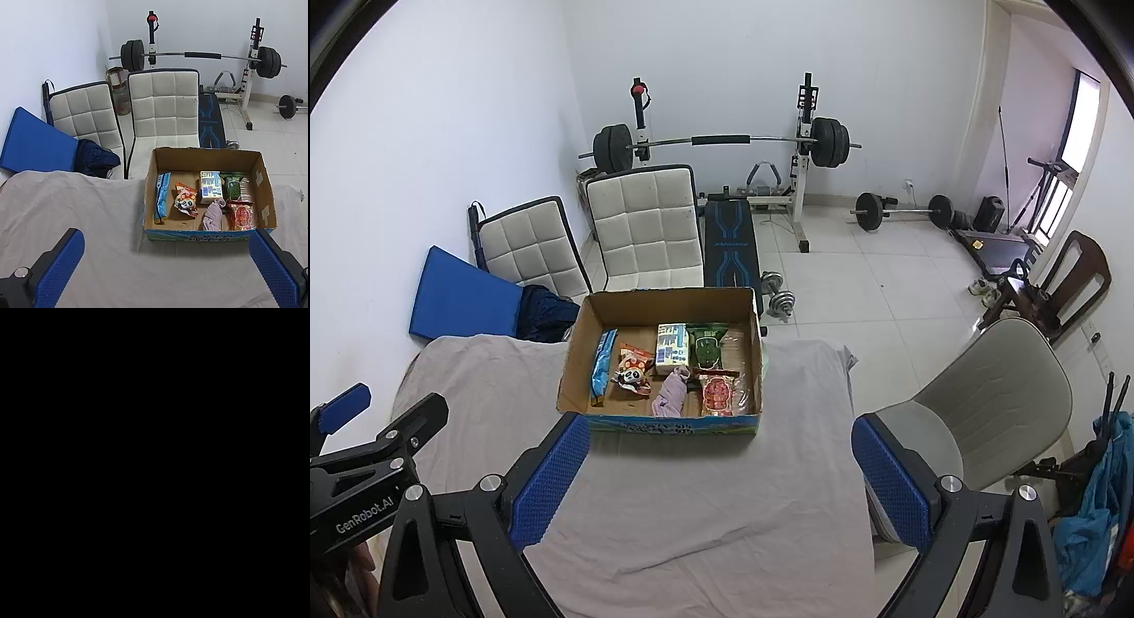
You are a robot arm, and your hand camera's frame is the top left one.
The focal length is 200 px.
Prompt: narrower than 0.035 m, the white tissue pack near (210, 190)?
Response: no

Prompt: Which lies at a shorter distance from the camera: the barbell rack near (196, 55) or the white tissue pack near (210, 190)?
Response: the white tissue pack

